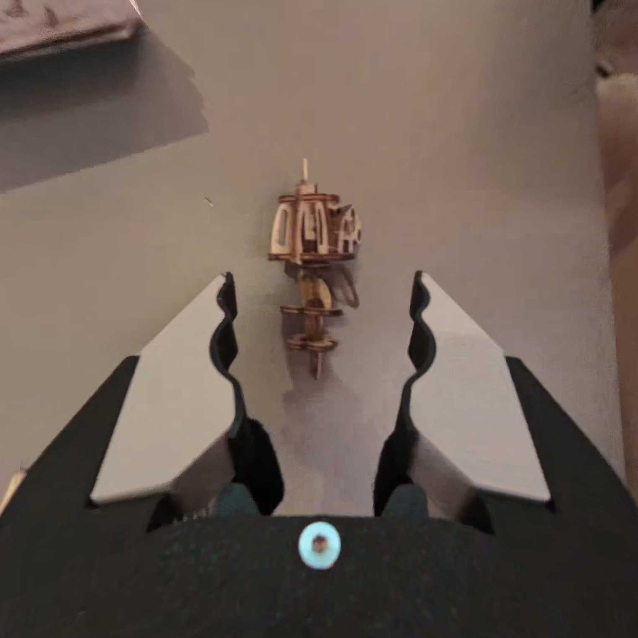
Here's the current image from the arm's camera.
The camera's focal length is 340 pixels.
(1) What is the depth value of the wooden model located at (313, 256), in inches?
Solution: 6.8in.
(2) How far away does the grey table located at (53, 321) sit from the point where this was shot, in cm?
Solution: 20.7cm.
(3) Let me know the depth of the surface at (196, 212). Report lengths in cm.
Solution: 21.2cm.
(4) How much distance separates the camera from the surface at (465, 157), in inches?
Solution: 8.7in.
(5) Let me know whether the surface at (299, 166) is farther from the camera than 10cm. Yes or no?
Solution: Yes.
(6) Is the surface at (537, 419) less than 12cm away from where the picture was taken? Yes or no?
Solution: Yes.
